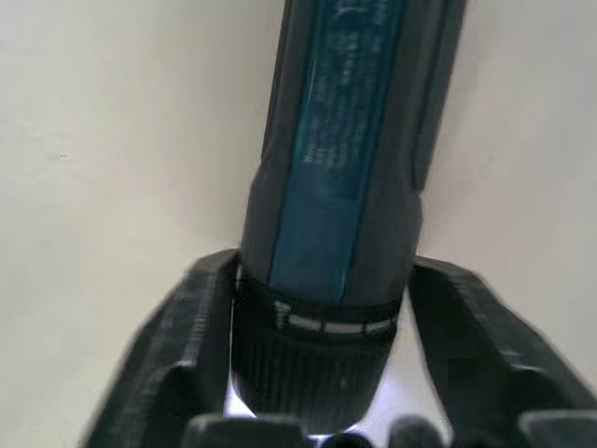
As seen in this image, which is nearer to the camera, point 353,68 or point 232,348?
point 353,68

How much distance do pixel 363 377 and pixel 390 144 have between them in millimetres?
51

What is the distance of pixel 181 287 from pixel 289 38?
0.168ft

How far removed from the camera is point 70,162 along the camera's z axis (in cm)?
10.1

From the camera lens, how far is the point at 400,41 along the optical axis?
0.199ft

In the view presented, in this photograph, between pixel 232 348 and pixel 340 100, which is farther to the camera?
pixel 232 348

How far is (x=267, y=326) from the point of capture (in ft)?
0.248

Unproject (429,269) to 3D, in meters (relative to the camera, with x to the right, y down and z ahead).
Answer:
(0.029, 0.011, 0.082)

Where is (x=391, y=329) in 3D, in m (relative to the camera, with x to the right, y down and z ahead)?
(0.020, 0.023, 0.080)

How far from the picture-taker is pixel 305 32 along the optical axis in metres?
0.063

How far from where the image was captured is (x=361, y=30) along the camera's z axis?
0.060m

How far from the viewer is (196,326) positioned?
64 mm

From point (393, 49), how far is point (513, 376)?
0.057 metres

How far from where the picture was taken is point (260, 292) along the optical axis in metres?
0.075

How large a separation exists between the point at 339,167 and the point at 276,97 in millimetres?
18

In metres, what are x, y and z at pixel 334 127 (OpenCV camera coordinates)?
(0.006, -0.016, 0.063)

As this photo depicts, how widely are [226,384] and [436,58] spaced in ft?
0.253

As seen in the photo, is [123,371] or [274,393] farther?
[274,393]

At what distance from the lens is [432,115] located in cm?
6.8

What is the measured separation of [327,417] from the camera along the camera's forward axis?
0.273 ft
